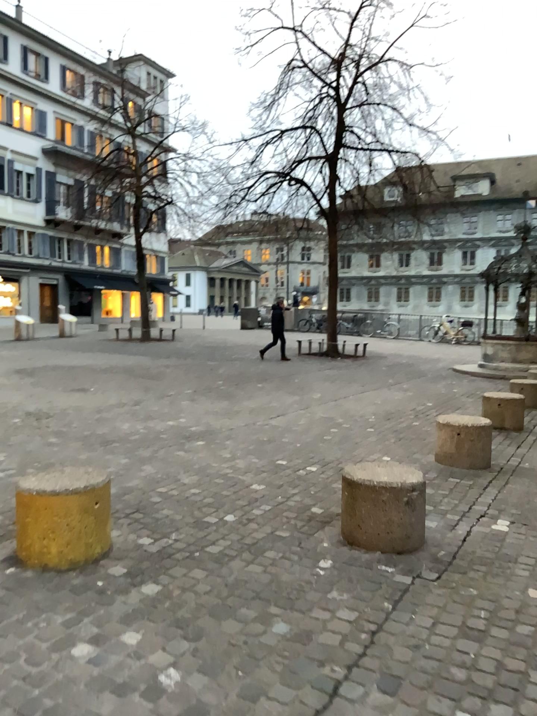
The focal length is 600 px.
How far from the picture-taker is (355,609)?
2729 millimetres

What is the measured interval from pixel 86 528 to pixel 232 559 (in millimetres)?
789

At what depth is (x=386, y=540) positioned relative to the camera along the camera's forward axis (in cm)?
335

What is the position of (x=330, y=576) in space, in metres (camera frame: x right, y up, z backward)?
(0.32, -1.16, -3.07)

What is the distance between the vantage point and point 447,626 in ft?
8.51

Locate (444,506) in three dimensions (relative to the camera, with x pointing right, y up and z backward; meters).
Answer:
(1.25, -1.10, -4.22)

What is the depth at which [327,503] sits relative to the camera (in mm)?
4180

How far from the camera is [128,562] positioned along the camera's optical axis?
3178mm

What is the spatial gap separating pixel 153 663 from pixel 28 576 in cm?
103

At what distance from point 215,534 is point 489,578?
5.07 ft

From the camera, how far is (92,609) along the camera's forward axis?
269 cm

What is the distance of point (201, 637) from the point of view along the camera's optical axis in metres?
2.50

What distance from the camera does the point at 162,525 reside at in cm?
370

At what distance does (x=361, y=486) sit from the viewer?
339 centimetres

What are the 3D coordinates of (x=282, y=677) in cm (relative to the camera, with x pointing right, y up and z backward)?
(6, -122, -223)
